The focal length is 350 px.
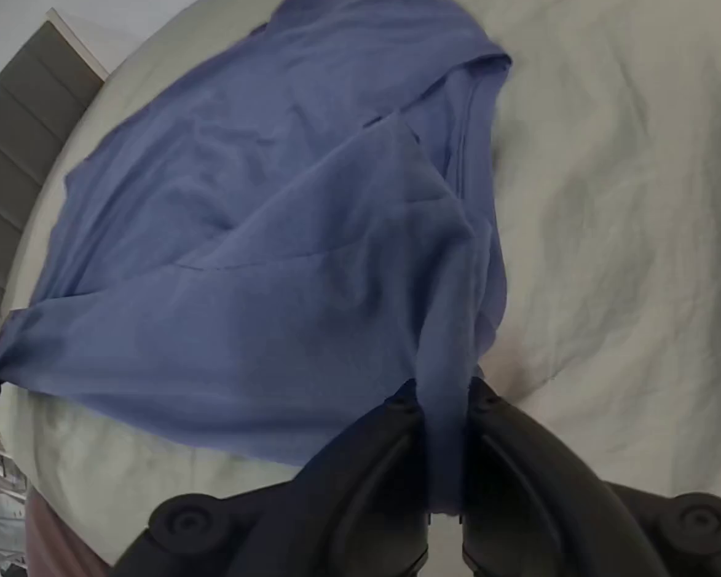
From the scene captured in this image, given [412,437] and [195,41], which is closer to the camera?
[412,437]

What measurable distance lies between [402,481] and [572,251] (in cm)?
11.2

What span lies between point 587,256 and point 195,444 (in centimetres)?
23.3

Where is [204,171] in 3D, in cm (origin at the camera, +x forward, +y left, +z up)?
(24.9, 12.5, 8.5)

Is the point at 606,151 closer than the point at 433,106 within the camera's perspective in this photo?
Yes

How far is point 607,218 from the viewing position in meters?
0.123

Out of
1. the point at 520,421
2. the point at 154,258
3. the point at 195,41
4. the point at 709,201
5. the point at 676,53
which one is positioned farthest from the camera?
the point at 195,41

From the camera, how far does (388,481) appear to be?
0.069 metres

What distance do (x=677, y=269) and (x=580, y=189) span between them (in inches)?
2.29

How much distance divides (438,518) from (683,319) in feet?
0.421

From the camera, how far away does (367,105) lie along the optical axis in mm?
193

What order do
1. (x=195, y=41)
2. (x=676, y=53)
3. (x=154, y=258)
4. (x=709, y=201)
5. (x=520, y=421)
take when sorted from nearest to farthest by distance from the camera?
(x=520, y=421) → (x=709, y=201) → (x=676, y=53) → (x=154, y=258) → (x=195, y=41)

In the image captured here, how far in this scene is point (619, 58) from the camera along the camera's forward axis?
140 millimetres

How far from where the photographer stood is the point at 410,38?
203mm

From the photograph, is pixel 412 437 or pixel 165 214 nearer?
pixel 412 437

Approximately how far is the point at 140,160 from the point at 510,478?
38.8 centimetres

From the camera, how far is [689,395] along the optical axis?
89 millimetres

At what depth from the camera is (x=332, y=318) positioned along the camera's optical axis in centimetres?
16.6

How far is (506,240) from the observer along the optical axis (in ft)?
0.463

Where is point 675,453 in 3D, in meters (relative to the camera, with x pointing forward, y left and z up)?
(0.086, -0.112, -0.070)

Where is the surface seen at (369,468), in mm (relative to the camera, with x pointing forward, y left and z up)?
(68, 0, -38)

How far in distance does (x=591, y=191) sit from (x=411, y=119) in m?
0.105

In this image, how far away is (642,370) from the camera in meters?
0.101
